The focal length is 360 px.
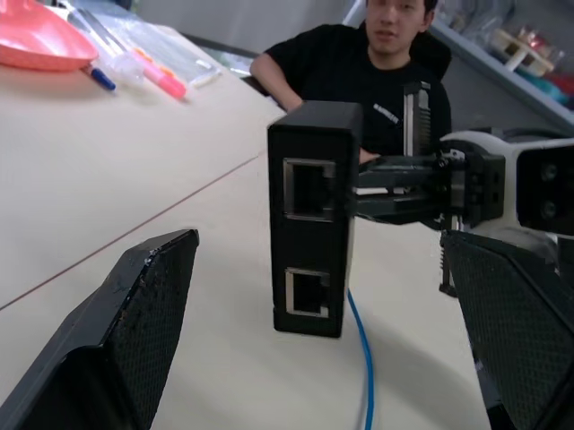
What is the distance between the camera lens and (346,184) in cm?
9.2

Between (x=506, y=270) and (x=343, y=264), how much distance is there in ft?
0.132

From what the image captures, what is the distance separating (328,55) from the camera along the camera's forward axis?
0.915 metres

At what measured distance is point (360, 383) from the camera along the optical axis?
0.273 m

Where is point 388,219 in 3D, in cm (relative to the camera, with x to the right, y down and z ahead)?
(5.1, 0.1, 17.9)

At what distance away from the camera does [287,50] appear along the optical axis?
93.0 centimetres

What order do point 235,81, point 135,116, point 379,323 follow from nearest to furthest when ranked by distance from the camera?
point 379,323
point 135,116
point 235,81

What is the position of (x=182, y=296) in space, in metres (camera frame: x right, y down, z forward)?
(-0.026, 0.020, 0.089)

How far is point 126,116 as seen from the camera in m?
0.433

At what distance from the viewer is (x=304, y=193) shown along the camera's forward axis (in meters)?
0.095

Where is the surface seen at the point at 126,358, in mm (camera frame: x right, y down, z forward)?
(-28, 25, 61)

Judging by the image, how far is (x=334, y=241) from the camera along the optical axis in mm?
96

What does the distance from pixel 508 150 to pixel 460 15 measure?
1.403m

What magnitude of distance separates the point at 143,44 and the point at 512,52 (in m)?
1.275

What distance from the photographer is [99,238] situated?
10.55 inches

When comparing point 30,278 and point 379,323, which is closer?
point 30,278

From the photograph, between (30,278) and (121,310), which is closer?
(121,310)

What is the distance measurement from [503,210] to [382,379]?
17.9 centimetres

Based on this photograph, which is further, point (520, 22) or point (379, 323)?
point (520, 22)

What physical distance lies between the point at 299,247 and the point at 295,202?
1.3 centimetres

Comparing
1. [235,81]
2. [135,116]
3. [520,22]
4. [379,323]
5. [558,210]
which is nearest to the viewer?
[558,210]

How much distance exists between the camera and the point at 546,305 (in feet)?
0.202

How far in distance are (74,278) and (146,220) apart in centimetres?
8.9
